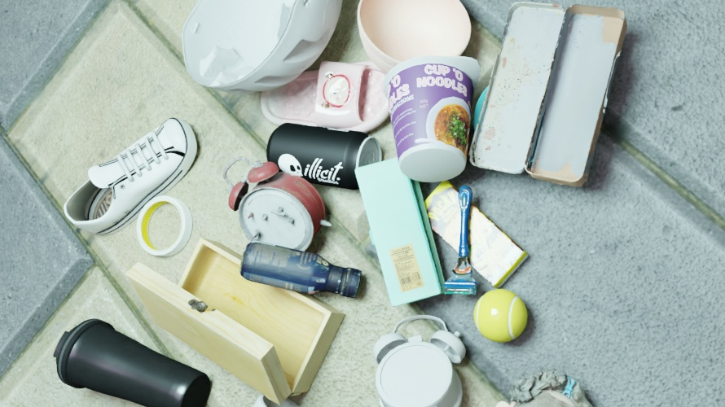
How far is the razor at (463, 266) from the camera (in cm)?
94.6
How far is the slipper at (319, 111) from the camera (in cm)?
106.5
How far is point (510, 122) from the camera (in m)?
0.929
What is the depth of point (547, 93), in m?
0.884
